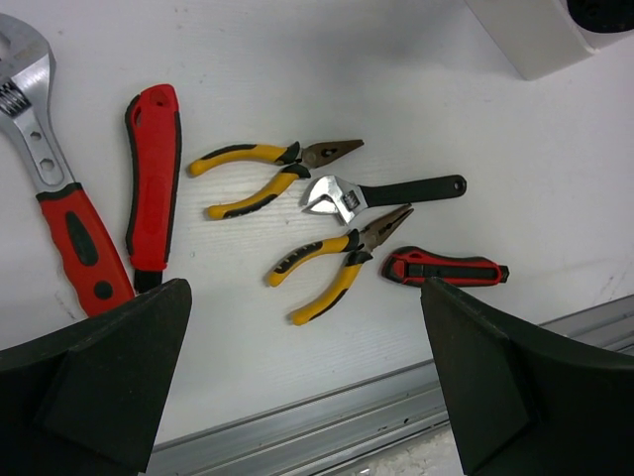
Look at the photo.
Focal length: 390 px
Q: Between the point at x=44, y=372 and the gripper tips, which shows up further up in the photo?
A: The gripper tips
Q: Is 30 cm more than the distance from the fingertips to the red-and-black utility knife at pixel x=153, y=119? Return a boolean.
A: True
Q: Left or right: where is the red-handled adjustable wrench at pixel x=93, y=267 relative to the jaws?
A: left
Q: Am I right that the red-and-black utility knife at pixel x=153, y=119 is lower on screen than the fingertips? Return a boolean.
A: False
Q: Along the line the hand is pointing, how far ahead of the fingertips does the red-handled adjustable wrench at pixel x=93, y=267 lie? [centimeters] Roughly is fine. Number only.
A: 8
